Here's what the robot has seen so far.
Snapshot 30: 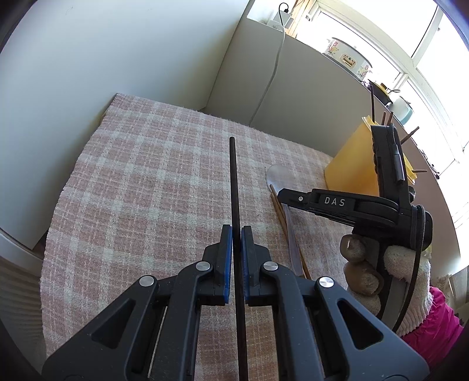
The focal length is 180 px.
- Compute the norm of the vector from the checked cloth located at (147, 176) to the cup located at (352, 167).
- 28.7 cm
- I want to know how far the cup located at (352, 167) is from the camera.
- 24.1 cm
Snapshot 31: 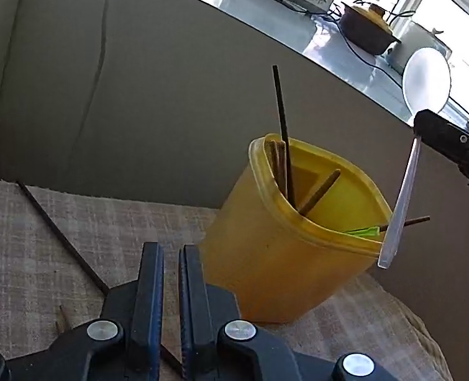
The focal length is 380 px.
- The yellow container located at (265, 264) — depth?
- 28.3 cm
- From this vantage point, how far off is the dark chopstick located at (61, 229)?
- 30.9 cm
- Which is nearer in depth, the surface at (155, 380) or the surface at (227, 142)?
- The surface at (155, 380)
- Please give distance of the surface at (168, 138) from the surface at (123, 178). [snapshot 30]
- 8.3 cm
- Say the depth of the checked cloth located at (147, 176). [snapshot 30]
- 17.9 cm
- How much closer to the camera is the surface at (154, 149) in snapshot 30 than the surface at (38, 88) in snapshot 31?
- 27.9 cm
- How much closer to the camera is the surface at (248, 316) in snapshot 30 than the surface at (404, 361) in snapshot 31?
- 26.4 cm
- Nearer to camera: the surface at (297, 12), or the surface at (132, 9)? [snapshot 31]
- The surface at (132, 9)
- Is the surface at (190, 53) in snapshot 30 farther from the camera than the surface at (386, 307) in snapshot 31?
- No
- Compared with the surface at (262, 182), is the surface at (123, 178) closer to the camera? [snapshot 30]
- Yes
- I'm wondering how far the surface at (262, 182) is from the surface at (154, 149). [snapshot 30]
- 14.4 cm
